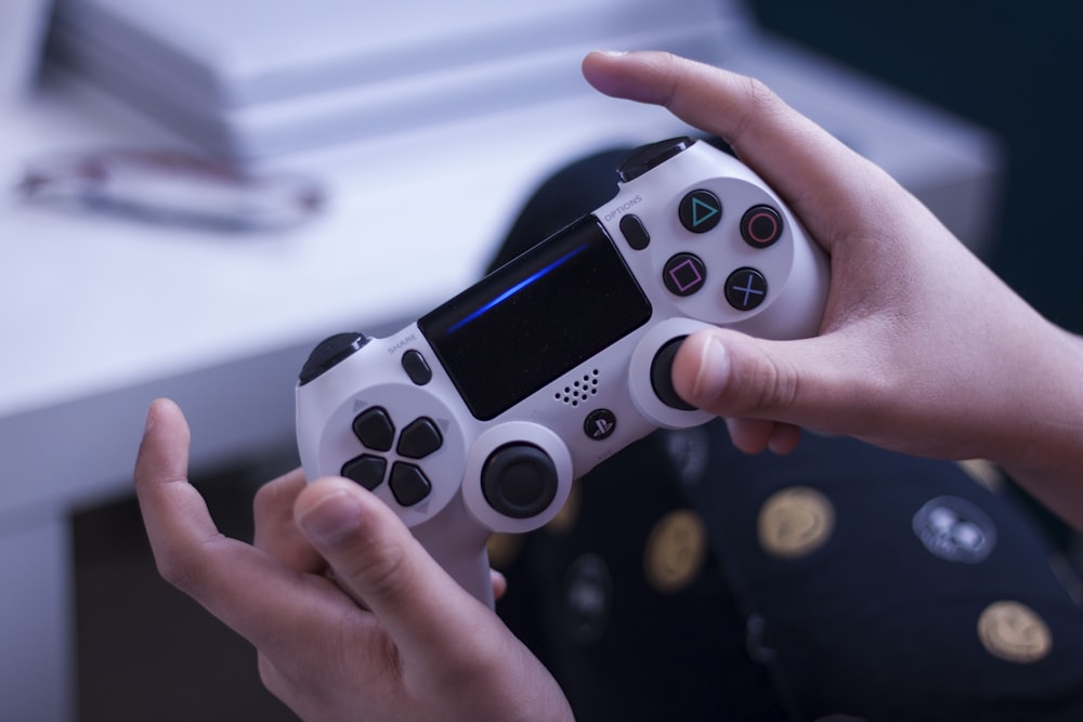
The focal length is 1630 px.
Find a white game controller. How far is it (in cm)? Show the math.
Location: (557, 354)
Opposite edges: (310, 475), (782, 207)
Size in the image = sqrt((782 - 310)**2 + (475 - 207)**2) = 543 px
Physical size ~ 14.8 cm
Depth = focal length * physical size / size in the image = 1630 * 14.8 / 543 = 44.4 cm
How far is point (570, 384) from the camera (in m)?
0.447
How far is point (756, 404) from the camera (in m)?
0.414
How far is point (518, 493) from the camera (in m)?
0.440
